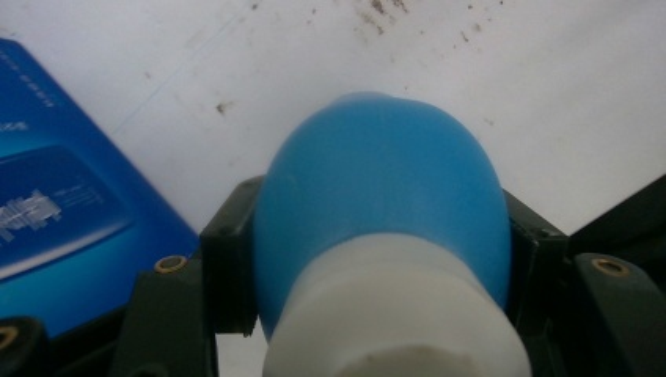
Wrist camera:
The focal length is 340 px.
Tell me which of the spot at x=43, y=259 and the spot at x=190, y=269 is more distant from the lens. Answer: spot at x=43, y=259
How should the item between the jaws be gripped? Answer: Firmly, without squeezing too hard
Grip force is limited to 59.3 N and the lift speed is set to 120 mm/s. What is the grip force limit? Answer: The grip force limit is 59.3 N.
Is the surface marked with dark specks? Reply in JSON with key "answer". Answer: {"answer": "yes"}
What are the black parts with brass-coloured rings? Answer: They are parts of the gripper.
Does the camera see the spot at x=214, y=128 from a shorter distance than the bottle at x=377, y=195? Yes or no? Answer: No.
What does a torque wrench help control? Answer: How tightly a bolt is turned
Measure how much further back the spot at x=87, y=115 is relative to the spot at x=46, y=206. Report lengths in centimeters. Answer: 7.5
